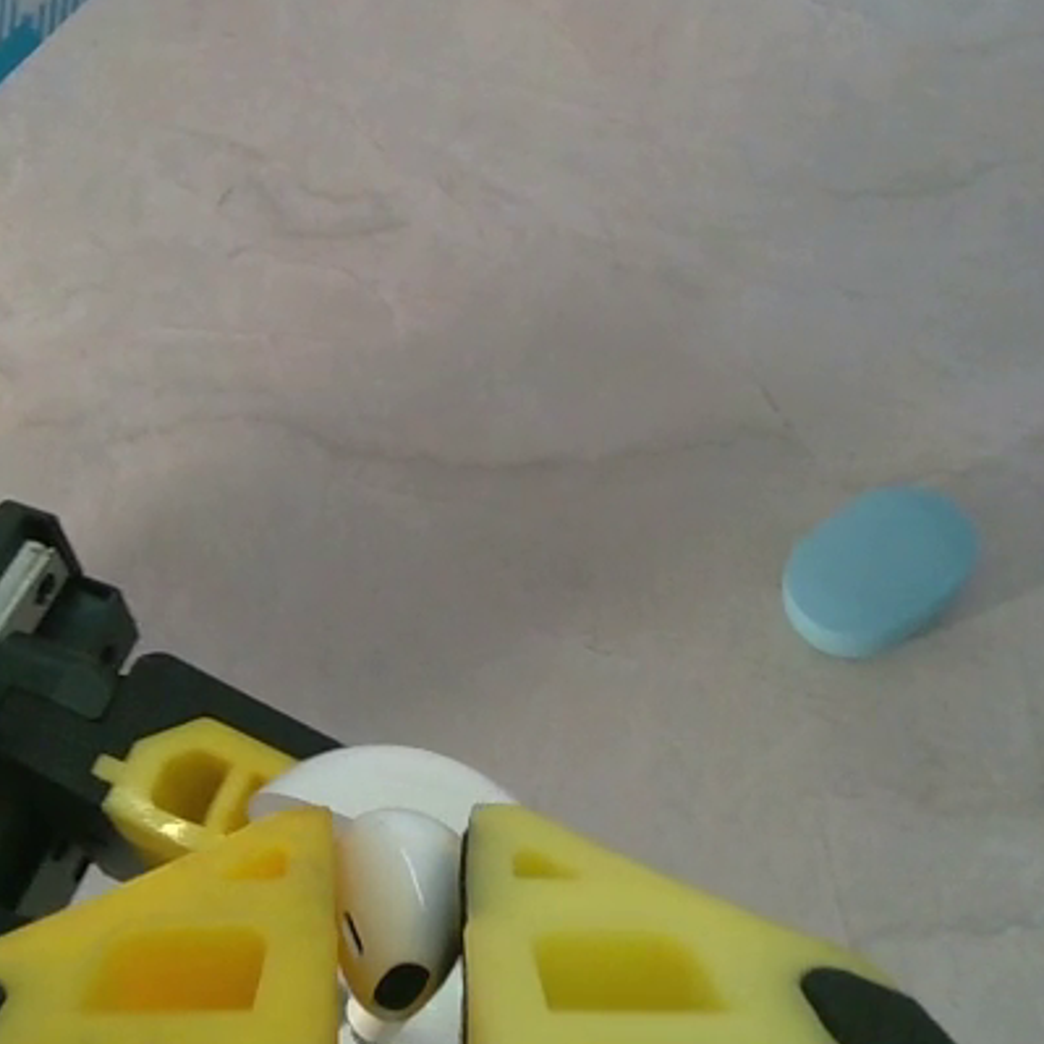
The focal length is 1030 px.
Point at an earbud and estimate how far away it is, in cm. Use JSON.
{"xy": [399, 856], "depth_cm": 8.2}
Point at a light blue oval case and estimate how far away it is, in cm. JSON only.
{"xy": [885, 566], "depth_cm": 31.3}
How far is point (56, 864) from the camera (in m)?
0.186
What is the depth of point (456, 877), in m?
0.083
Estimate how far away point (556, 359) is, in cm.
41.8
